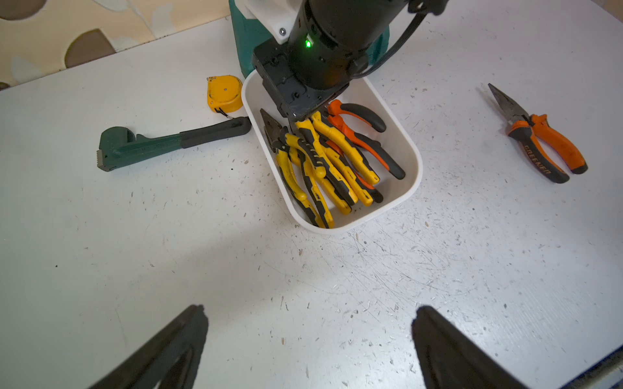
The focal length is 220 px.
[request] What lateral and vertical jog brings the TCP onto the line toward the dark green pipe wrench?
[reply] 0.213 m to the left, 0.004 m up
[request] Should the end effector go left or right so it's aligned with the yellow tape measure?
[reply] left
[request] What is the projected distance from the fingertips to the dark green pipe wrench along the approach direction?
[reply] 0.263 m
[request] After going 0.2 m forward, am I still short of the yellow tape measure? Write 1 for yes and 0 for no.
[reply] 1
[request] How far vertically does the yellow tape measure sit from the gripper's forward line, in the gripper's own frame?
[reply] 0.062 m up
